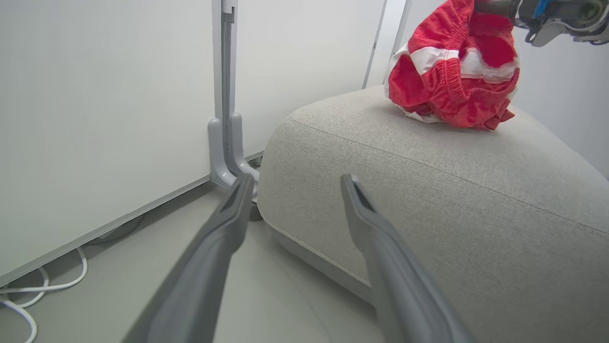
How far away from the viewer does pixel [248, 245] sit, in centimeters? Roughly 55.9 centimeters.
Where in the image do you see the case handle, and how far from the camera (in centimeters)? No case handle in view.
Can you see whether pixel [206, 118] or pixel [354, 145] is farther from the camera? Pixel [206, 118].
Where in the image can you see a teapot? Not in this picture.
